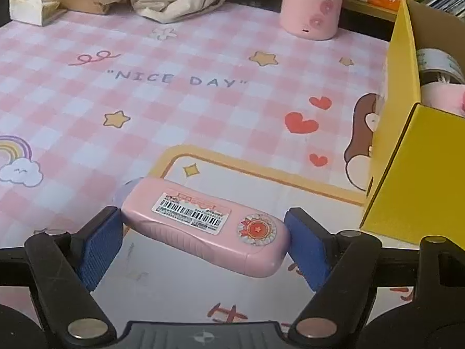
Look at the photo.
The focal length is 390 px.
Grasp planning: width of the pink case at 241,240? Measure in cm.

2.3 centimetres

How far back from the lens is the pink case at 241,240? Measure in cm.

13.0 centimetres

